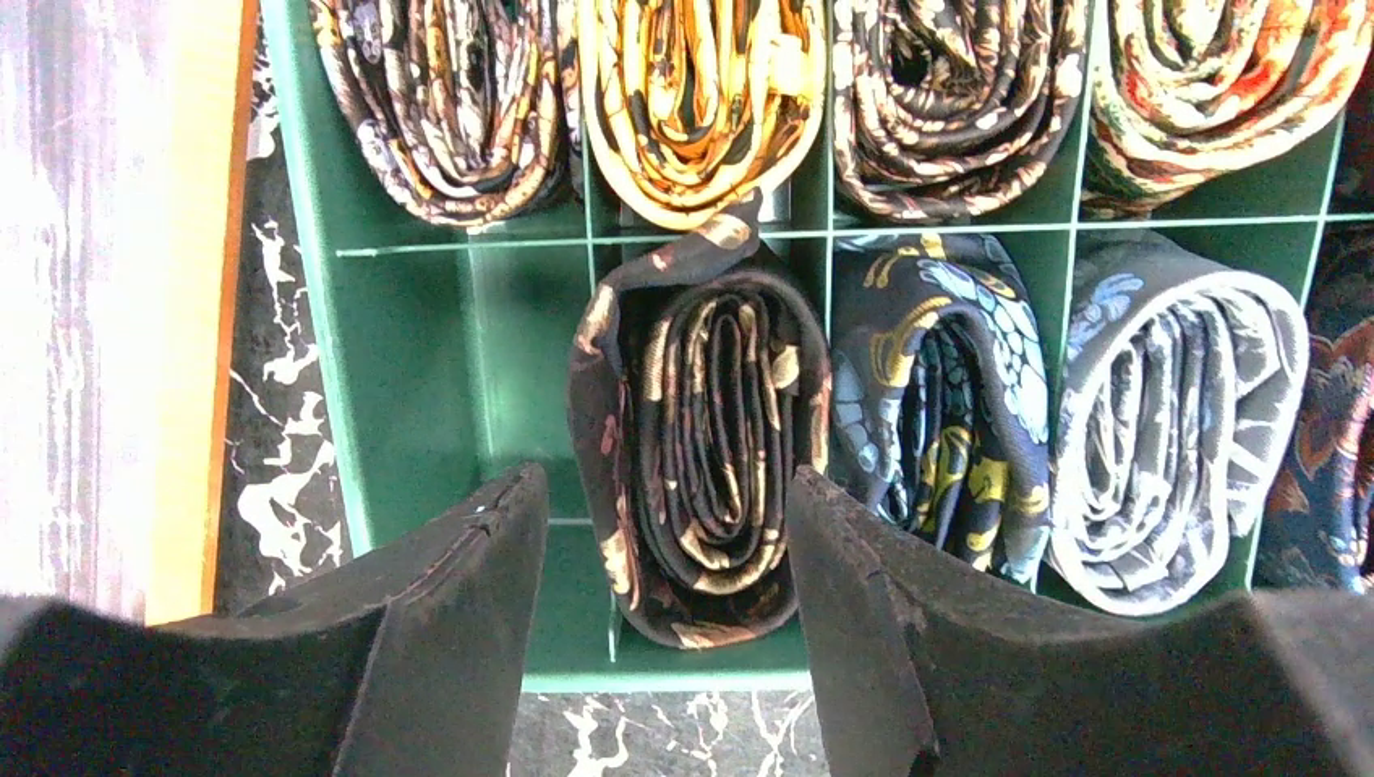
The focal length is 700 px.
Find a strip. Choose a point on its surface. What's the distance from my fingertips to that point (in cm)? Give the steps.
Where the fingertips would meet: at (663, 478), depth ≈ 14.9 cm
Strip: at (1185, 352), depth ≈ 17.6 cm
Forward = object depth − fingertip depth = 17.6 − 14.9 = 2.7 cm
Right of the fingertips ≈ 13.2 cm
Down from the fingertips ≈ -2.9 cm
Distance = √(forward² + right² + down²) = √(2.7² + 13.2² + (-2.9)²) = 13.8 cm
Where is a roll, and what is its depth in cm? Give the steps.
Location: (942, 395)
Opposite edges: (832, 411), (1046, 408)
Span in pixels = √((1046 − 832)² + (411 − 408)²) = 214 px
Physical span ≈ 5.3 cm
Depth = focal length × physical span ÷ span in pixels = 700 × 5.3 ÷ 214 = 17.3 cm
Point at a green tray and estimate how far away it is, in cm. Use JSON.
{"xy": [446, 306], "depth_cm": 22.9}
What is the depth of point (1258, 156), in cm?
15.8
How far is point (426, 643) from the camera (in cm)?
7.9
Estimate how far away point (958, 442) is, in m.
0.19
